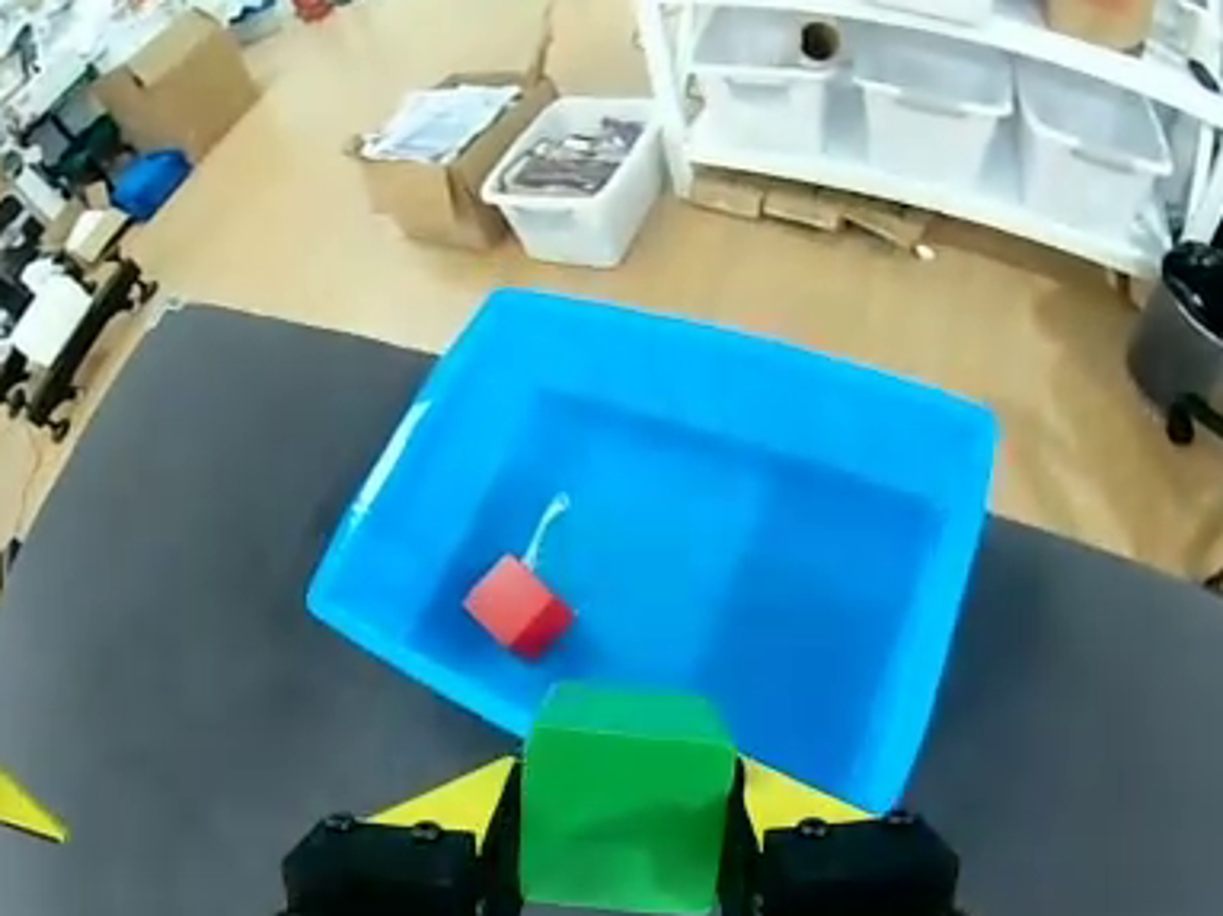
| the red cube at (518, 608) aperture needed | 4.0 cm |
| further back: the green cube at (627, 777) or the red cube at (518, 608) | the red cube |
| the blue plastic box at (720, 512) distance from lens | 30.0 cm |
